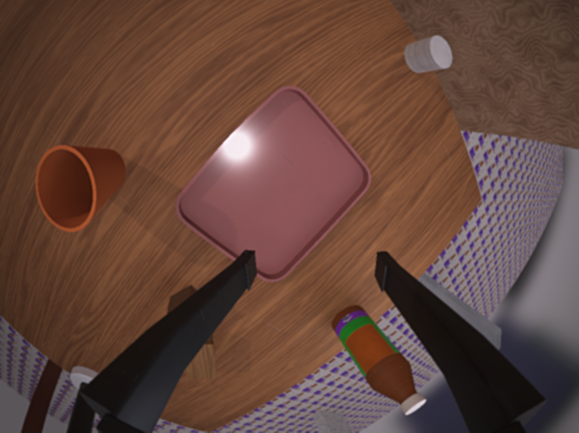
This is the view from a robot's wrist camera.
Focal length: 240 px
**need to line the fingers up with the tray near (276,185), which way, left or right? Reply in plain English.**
In the photo, the tray near (276,185) is found to the left of the gripper.

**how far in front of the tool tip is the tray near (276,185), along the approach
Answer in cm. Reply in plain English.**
Along where the gripper points, the separation between its tips and the tray near (276,185) is 13.5 cm.

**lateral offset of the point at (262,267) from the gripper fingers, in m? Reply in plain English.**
Measured left/right from the fingertips, the point at (262,267) sits 0.063 m to the left.

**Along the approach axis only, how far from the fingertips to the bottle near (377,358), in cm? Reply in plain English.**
In the pointing direction, the distance still to close between the jaws and the bottle near (377,358) is 9.2 cm.

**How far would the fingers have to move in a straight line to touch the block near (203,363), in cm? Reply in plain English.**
Measured from the fingertips, the block near (203,363) is 25.8 cm away.

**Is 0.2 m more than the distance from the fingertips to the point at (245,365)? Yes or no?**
no

